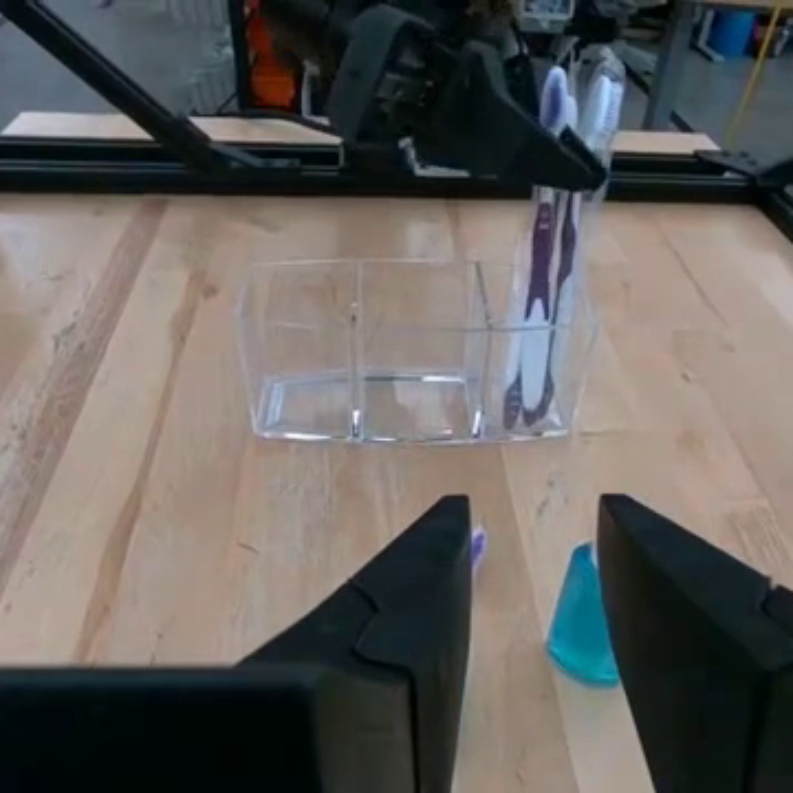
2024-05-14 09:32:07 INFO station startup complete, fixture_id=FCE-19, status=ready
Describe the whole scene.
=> A clear container with three compartments sits on a wooden tabletop, with toothbrushes standing in its right compartment and a black gripper reaching in from behind. Two black gripper fingers fill the foreground, with a teal object partly visible between them. A black frame runs along the back of the table, and a cluttered workspace lies beyond it.
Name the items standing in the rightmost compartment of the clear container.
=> They are toothbrushes.
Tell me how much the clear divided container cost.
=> I can't tell what the container cost from a photo.
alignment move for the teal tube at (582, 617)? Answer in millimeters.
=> Shift 37 millimeters to the right and 130 millimeters down.
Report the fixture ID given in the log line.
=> The fixture ID is FCE-19.
